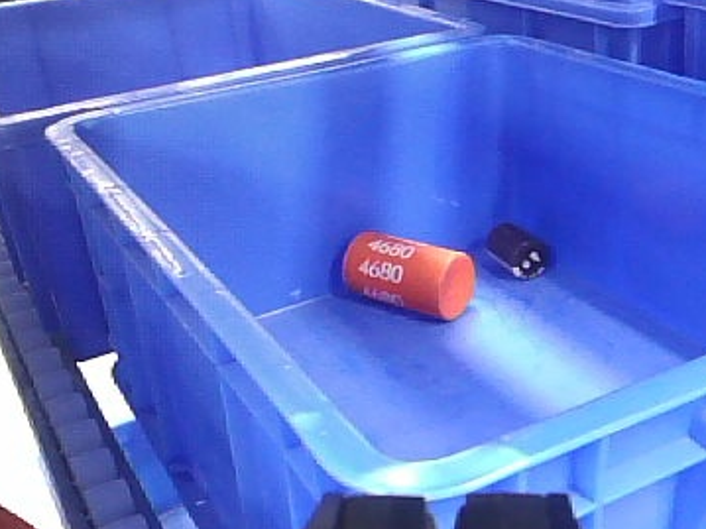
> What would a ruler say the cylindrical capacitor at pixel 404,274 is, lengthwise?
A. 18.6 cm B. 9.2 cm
B
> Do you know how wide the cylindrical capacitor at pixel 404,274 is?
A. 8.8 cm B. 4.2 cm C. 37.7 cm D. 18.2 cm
B
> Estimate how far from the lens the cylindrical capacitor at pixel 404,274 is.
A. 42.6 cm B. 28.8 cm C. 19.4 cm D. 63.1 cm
D
